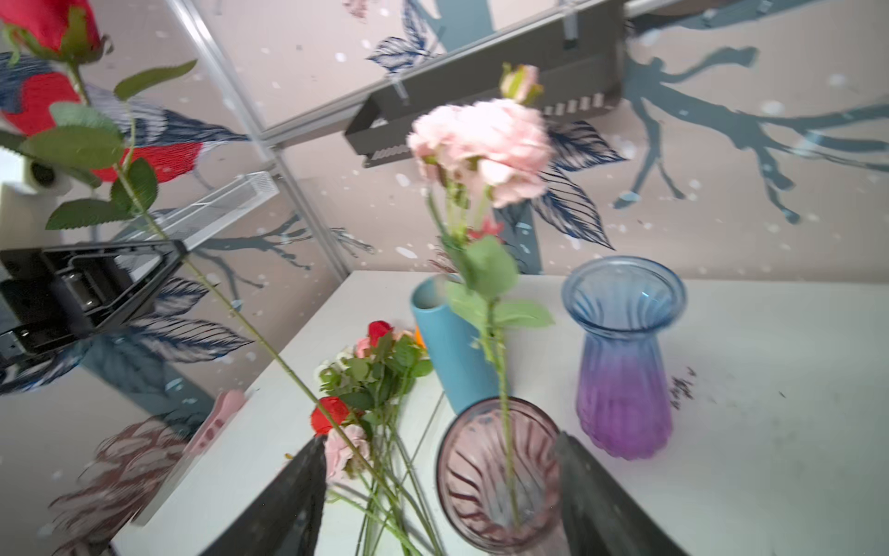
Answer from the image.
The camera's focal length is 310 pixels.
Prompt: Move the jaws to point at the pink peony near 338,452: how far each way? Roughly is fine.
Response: About 15cm to the left and 35cm down.

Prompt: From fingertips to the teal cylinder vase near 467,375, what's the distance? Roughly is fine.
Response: 33cm from the fingertips.

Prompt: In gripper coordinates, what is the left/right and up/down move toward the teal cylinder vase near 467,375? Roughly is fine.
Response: The gripper should go 4cm to the right and 21cm down.

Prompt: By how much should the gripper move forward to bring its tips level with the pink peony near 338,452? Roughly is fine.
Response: I'd say 24cm.

